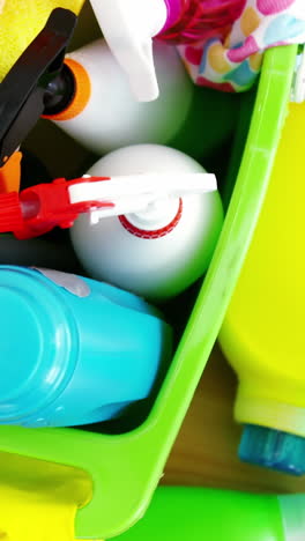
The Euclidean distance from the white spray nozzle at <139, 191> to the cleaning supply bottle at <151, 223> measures 1.6 in.
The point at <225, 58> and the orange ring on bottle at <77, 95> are 3.5 in apart.
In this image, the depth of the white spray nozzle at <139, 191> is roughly 19.7 in.
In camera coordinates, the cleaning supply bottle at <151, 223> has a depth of 21.2 in.
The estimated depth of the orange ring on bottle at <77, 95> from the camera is 22.3 in.
